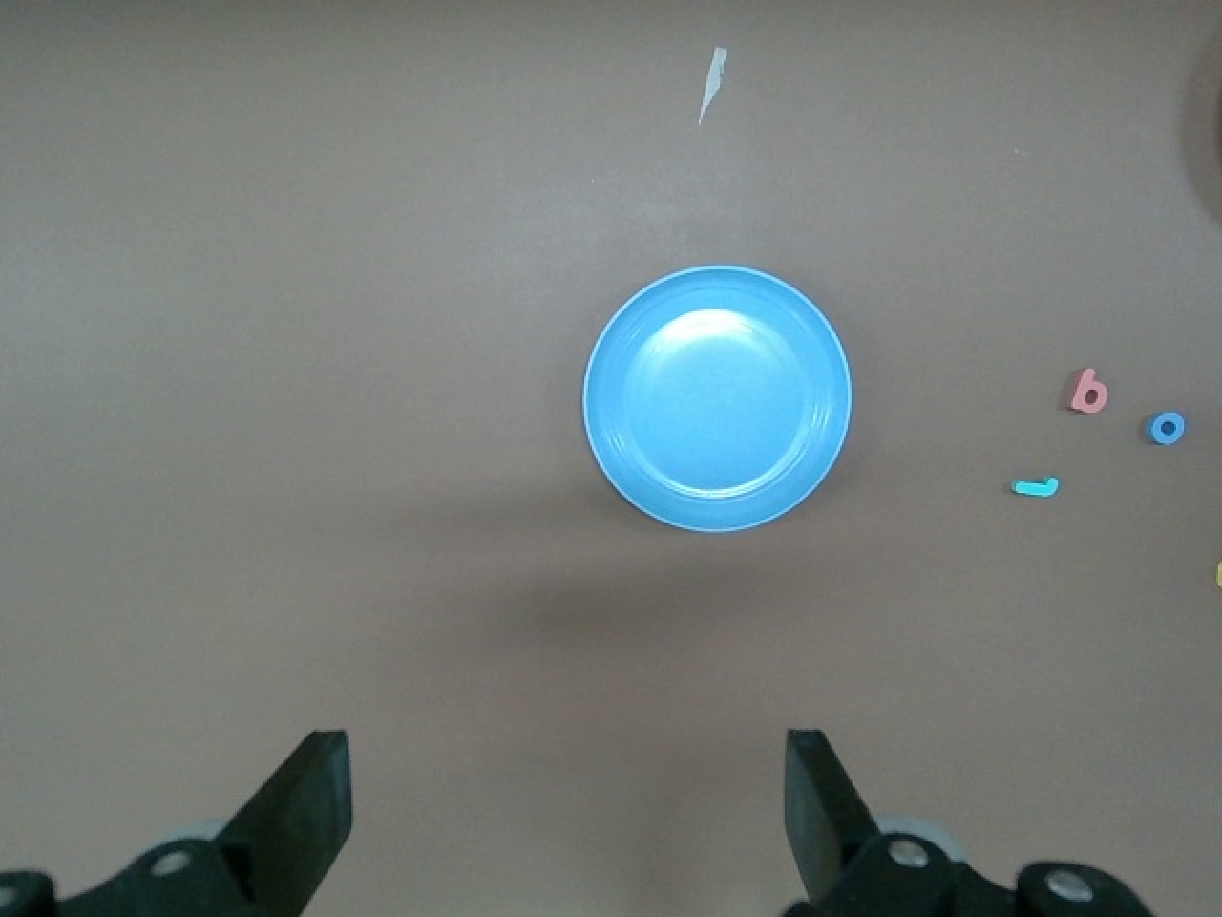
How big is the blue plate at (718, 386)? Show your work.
True size ~ 19.6 cm
Opposite edges: (585, 398), (850, 398)
Apparent size = 850 - 585 = 265 px
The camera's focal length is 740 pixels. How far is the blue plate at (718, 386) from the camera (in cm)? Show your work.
Distance = focal length * true size / apparent size = 740 * 19.6 / 265 = 54.7 cm
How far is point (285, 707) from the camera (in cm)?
61.4
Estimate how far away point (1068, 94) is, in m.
0.533
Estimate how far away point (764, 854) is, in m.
0.628
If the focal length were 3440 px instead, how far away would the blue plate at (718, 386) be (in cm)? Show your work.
Distance = focal length * true size / apparent size = 3440 * 19.6 / 265 = 254.4 cm
